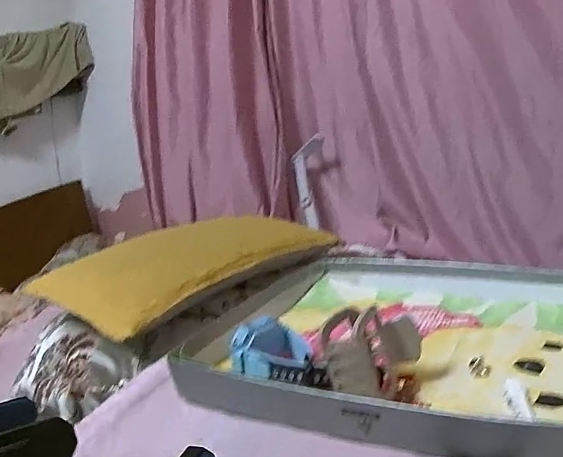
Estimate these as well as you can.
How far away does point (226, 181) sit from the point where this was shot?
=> about 183 centimeters
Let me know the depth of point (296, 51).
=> about 152 centimeters
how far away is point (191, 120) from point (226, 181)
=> about 33 centimeters
